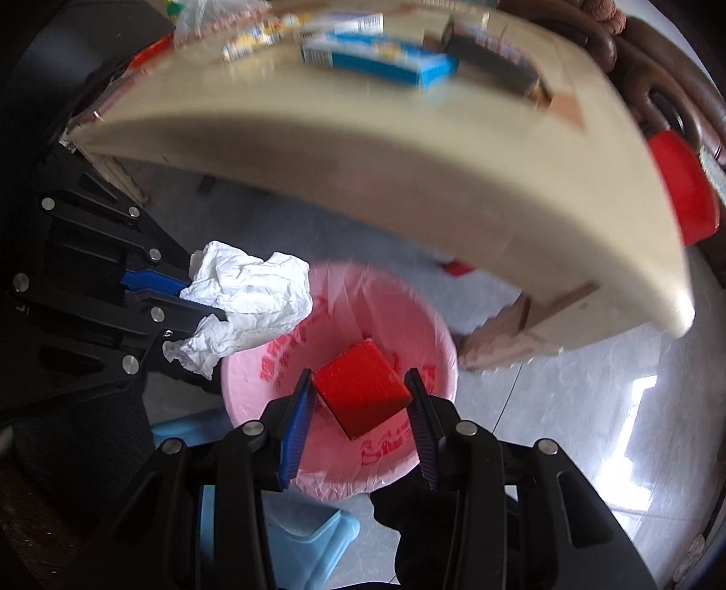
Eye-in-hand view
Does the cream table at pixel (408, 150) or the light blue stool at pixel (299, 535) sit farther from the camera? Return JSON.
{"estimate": "light blue stool"}
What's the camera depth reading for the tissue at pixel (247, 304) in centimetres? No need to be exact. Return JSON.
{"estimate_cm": 14}
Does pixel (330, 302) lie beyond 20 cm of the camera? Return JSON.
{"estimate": true}
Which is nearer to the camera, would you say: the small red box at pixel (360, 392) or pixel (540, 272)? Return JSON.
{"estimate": "small red box at pixel (360, 392)"}
